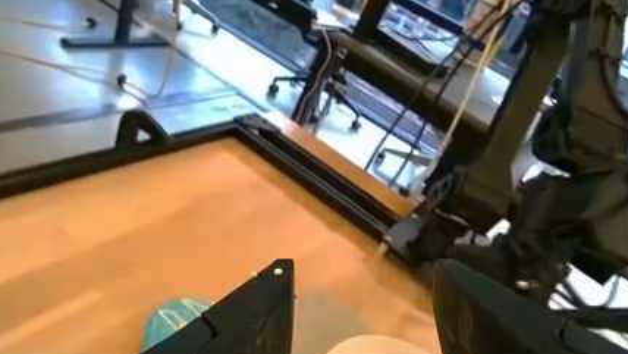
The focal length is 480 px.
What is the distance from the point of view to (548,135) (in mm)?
444

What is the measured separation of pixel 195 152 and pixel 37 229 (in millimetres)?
281

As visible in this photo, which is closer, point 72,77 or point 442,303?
point 442,303

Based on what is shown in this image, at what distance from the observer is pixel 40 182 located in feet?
1.70

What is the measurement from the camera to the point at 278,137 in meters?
0.82

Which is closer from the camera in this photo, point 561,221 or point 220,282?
point 561,221

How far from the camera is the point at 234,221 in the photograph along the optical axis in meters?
0.61

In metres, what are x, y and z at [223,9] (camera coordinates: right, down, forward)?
(-0.724, -1.332, 3.838)

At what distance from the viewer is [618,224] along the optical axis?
347 mm

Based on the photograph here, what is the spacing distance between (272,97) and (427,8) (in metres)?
1.21

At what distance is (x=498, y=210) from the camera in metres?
0.60

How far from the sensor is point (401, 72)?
102.6 centimetres

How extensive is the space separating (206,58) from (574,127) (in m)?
3.37

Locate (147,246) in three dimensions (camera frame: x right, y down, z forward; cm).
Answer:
(-18.2, 7.6, 51.2)

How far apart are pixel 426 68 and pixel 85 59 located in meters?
2.43

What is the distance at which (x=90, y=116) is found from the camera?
2.36 metres

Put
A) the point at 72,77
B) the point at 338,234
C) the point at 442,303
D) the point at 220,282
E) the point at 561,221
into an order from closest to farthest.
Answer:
the point at 442,303 < the point at 561,221 < the point at 220,282 < the point at 338,234 < the point at 72,77

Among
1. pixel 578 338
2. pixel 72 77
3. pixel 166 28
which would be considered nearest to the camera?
pixel 578 338

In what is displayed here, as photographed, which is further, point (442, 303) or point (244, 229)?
point (244, 229)

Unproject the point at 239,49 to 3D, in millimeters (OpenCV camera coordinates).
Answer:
(-616, -1052, 3970)

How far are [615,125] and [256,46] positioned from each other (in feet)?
11.72

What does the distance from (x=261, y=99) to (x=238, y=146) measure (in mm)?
2570

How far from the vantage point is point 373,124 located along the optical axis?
10.538 feet
